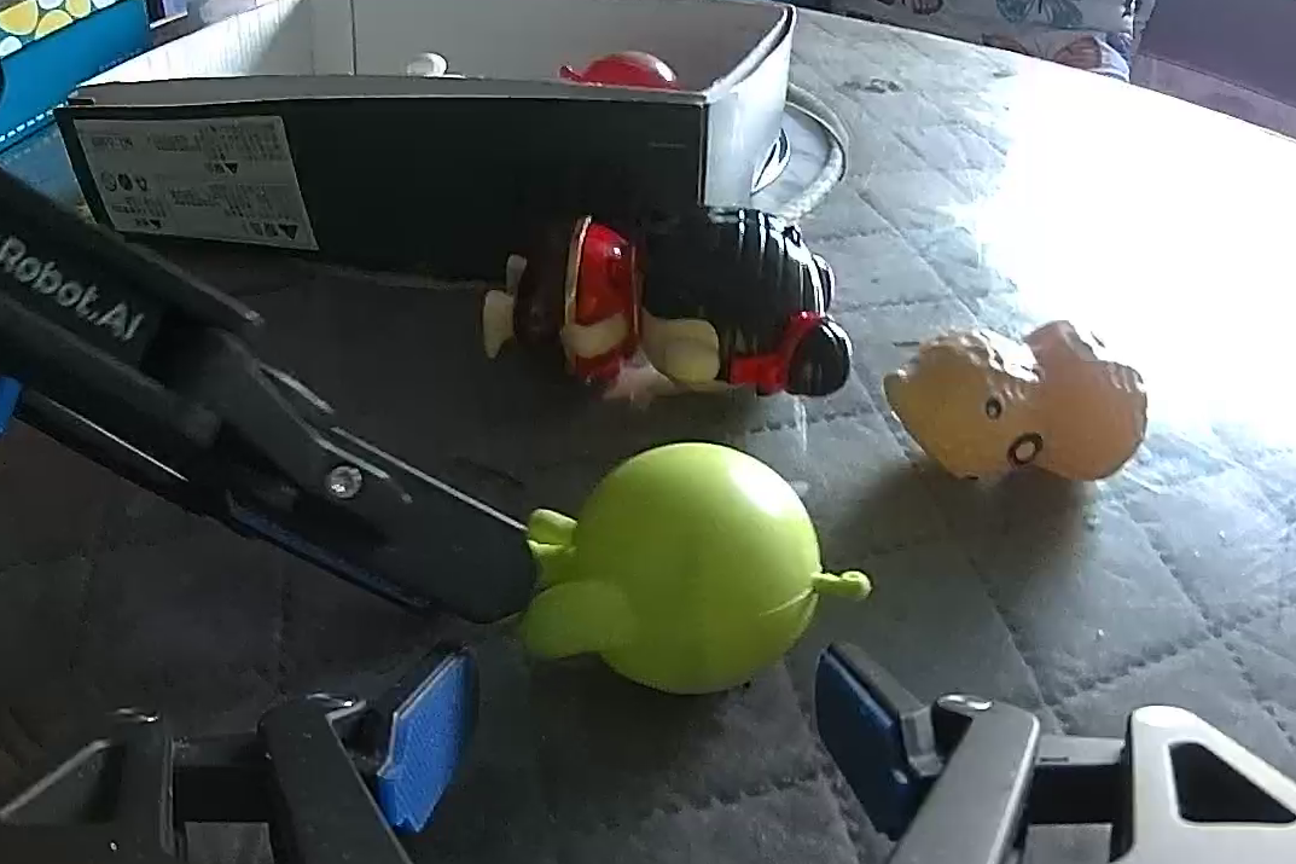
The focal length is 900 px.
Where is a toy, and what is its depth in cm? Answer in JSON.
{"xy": [690, 567], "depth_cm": 15.7}
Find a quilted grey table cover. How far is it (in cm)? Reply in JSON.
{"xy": [1251, 573], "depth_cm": 20.6}
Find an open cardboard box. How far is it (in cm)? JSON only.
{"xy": [430, 148], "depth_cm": 27.8}
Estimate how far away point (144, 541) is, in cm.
21.8
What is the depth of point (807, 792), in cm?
16.7
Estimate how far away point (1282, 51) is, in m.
1.36
